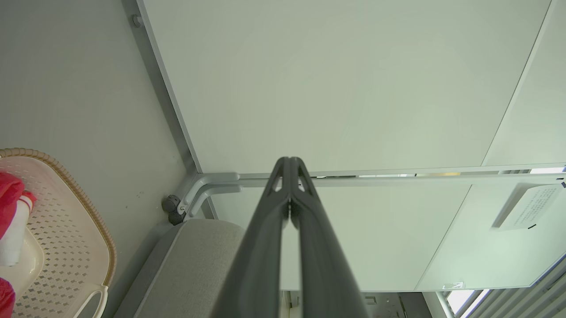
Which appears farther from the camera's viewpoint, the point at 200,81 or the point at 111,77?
the point at 200,81

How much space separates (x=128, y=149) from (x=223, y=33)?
1.466 feet

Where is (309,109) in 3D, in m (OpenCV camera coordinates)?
(0.088, -0.147, 0.748)

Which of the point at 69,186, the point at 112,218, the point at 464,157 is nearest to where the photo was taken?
the point at 69,186

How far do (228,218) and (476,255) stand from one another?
134.4cm

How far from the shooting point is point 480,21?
0.570 metres

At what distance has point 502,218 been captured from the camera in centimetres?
97.7

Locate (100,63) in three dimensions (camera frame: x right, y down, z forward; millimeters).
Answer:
(-484, -233, 550)

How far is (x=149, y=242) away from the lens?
702 mm

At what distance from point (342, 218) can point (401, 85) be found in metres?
0.647

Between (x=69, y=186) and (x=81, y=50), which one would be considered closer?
(x=69, y=186)

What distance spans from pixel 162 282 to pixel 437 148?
993mm

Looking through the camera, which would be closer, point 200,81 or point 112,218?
point 112,218

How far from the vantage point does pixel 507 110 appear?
70.3 centimetres

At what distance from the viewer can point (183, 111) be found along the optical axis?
778mm

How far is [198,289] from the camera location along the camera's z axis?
1.752ft

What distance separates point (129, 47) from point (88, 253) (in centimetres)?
58.7

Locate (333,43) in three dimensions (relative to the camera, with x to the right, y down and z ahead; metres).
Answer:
(0.144, -0.317, 0.630)

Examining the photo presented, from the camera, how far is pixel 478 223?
3.285 ft

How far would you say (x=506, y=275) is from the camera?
121.7cm

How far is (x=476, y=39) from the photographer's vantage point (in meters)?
0.595

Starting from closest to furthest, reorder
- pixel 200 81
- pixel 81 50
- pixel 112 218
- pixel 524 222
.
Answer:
pixel 81 50
pixel 112 218
pixel 200 81
pixel 524 222

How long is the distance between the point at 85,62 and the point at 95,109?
0.371 ft
